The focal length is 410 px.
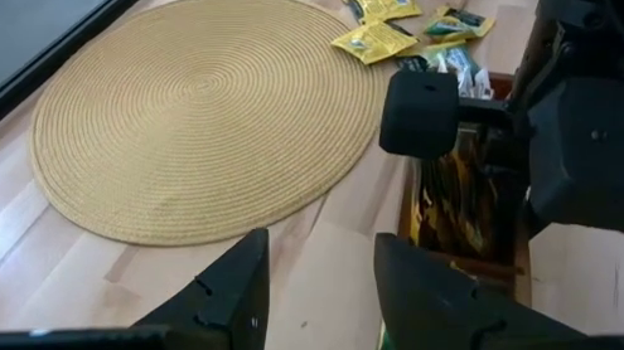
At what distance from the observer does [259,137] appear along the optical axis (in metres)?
0.381

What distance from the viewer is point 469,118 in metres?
0.229

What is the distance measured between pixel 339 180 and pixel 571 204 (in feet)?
0.676

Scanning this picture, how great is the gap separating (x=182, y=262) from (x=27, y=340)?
291 mm

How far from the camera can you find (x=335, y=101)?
40.5 cm

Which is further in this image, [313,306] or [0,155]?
[0,155]

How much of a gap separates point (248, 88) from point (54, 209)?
21.5cm

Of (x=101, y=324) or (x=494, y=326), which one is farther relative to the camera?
(x=101, y=324)

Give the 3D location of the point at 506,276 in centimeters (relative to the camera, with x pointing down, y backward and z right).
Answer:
(6.0, -24.7, 11.5)

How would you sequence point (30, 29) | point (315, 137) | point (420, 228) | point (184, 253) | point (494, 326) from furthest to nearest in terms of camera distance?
point (30, 29), point (315, 137), point (184, 253), point (420, 228), point (494, 326)

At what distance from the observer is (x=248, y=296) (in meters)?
0.074

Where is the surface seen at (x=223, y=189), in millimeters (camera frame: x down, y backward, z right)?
(12, -348, -76)

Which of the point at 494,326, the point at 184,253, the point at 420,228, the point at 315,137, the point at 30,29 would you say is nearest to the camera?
the point at 494,326

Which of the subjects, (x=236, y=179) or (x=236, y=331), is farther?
(x=236, y=179)

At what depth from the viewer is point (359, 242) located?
1.035ft

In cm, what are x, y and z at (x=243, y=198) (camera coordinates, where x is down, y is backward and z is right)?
(2.0, -34.2, -5.8)

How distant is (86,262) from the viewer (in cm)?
31.3

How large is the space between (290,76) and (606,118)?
0.313 metres

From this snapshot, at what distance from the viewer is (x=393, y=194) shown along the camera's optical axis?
340mm

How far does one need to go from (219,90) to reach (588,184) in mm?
349

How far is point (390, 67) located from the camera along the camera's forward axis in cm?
43.2

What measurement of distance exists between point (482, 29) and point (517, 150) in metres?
0.292

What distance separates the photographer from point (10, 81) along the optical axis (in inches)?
16.89
